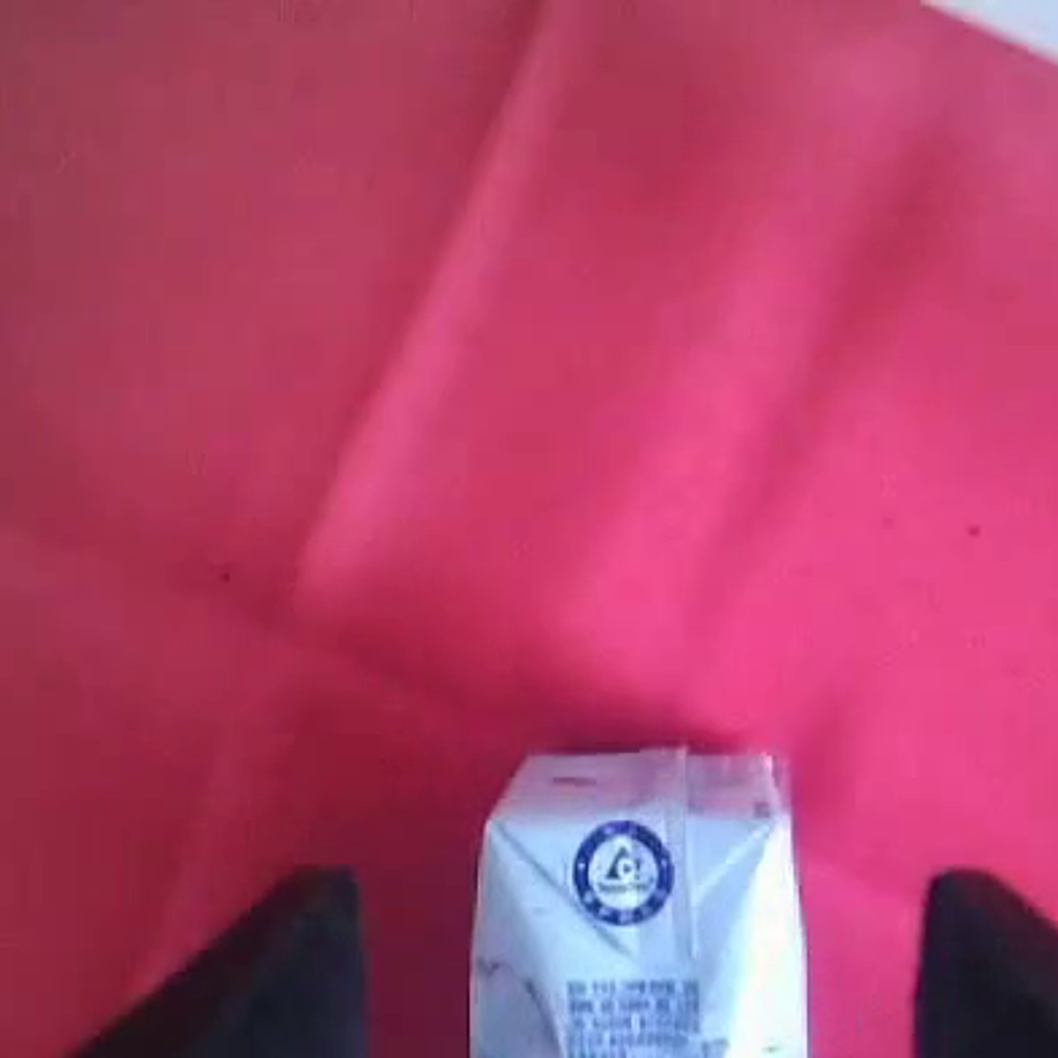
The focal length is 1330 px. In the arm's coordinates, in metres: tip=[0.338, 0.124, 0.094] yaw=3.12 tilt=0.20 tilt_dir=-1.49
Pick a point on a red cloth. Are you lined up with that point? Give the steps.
Red cloth: pixel (325, 406)
Where the gripper would land: (645, 696)
Error right in the image ≈ -0.055 m
Error up in the image ≈ 0.048 m
Image right, in the arm's axes = (cos(yaw), sin(yaw)) = (cos(3.12), sin(3.12)) = (-1.000, 0.022)
Image up, in the arm's axes = (-sin(yaw), cos(yaw)) = (-0.022, -1.000)
Move = error right × image right + error up × image up = -0.055 × (-1.000, 0.022) + 0.048 × (-0.022, -1.000) = (0.054, -0.049) m
Goal = tip + move = (0.338, 0.124) + (0.054, -0.049) = (0.392, 0.075) m
Length of the move = √(0.054² + (-0.049)²) = 0.073 m
Lined up (within 0.02 m)? 0.073 ≥ 0.02, so no
